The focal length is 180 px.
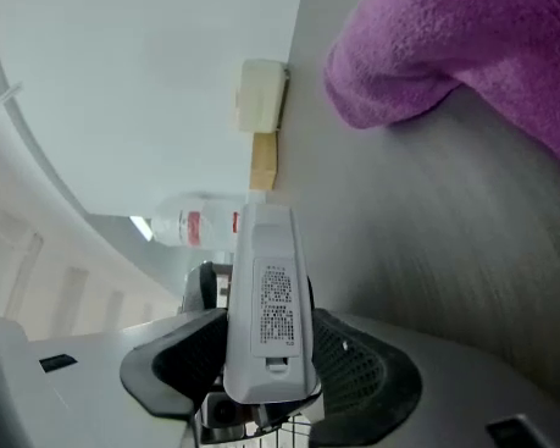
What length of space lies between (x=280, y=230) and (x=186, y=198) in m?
0.912

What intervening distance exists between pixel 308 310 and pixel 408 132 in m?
0.109

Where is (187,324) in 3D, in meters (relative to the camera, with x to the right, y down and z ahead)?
(-0.041, 0.045, 0.070)

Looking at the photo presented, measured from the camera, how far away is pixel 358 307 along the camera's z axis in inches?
4.62

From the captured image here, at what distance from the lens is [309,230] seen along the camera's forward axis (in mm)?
234

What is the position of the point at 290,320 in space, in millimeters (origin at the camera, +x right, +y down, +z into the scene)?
(6, 49, 87)

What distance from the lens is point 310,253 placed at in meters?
0.222

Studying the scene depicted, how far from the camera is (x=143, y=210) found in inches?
40.81

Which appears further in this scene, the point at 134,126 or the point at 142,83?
the point at 134,126

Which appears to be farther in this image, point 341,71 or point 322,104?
point 322,104

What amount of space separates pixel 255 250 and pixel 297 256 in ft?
0.080

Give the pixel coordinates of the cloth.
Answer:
(503, 44)

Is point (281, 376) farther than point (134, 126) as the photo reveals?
No

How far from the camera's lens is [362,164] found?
0.409 ft

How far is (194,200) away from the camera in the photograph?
2.846 ft

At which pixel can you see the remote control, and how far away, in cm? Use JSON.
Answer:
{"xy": [269, 303], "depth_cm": 9.1}

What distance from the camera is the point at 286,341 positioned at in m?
0.080

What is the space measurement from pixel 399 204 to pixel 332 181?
91 mm

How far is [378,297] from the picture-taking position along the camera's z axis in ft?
0.324
